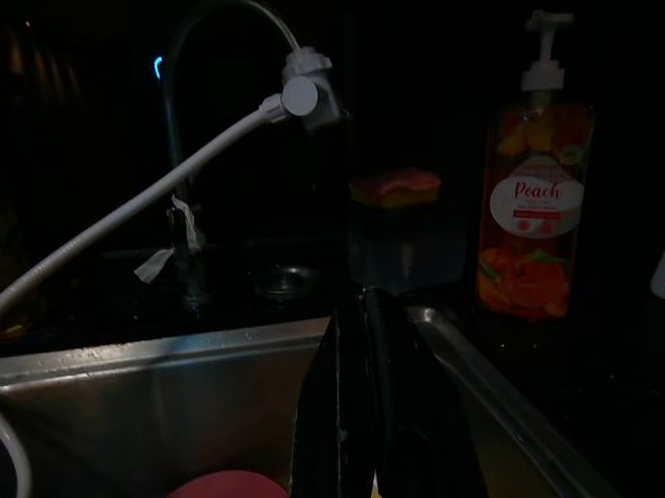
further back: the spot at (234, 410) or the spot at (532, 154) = spot at (234, 410)
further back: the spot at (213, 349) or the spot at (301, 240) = spot at (301, 240)
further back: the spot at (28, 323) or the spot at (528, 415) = spot at (28, 323)
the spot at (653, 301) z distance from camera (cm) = 44.6
